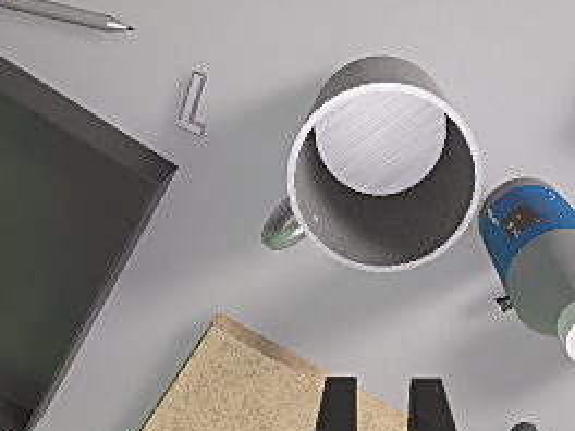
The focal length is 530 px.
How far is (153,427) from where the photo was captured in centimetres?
42.6

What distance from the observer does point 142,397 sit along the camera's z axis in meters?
0.44

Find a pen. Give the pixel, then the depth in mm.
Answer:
[46,9], 330 mm

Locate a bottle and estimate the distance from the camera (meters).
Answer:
(556, 271), 0.233 meters

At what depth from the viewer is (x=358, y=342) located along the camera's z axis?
1.293 ft

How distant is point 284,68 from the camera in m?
0.33

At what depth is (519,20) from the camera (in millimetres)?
300

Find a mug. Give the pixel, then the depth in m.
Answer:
(380,170), 0.339 m

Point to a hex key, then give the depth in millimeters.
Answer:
(192, 105), 339 millimeters

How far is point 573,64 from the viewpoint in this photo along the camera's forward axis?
11.91 inches

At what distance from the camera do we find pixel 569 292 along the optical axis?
0.736 feet
